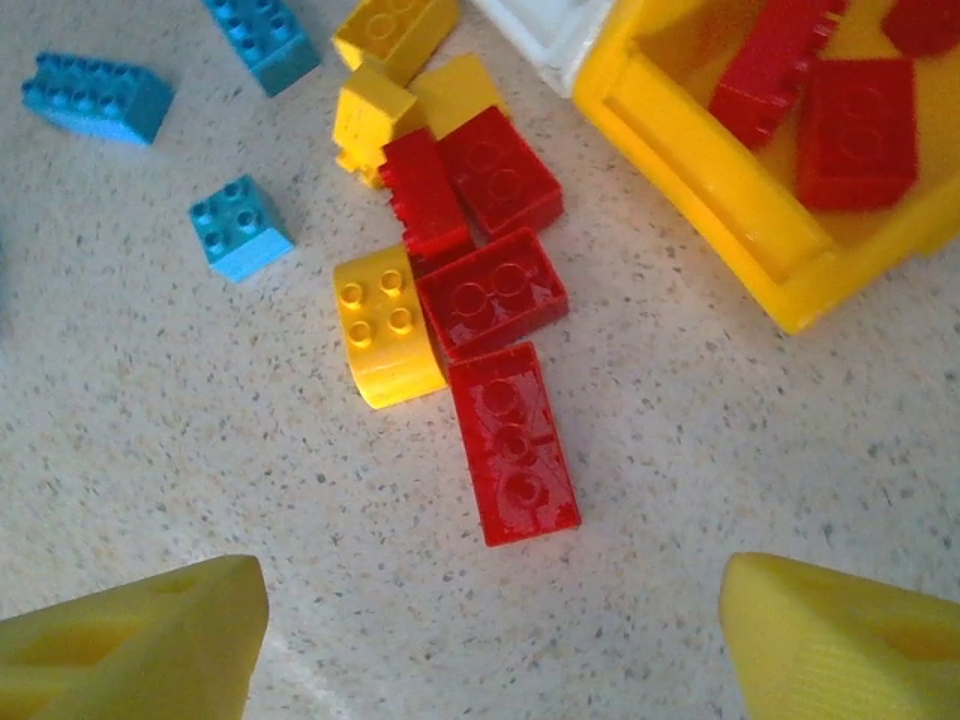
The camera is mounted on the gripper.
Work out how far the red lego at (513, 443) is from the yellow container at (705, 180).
About 107 mm.
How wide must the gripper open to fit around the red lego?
About 31 mm.
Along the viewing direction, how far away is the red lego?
About 197 mm.
